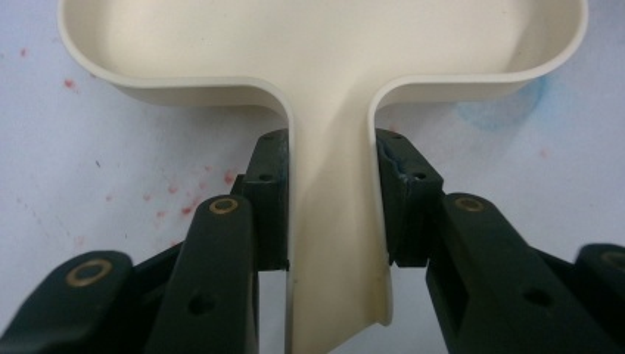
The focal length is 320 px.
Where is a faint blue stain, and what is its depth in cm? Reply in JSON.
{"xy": [496, 114], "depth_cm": 14.6}
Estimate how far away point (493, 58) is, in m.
0.118
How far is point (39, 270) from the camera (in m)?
0.148
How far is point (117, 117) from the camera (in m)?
0.145
